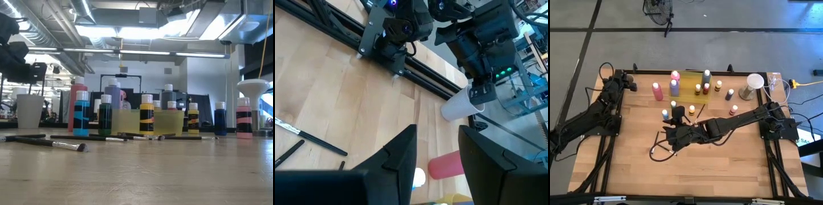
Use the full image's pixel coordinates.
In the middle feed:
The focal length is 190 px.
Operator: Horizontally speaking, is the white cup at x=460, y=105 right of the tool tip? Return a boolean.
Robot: True
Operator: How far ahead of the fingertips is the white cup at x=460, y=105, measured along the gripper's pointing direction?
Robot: About 14.7 inches.
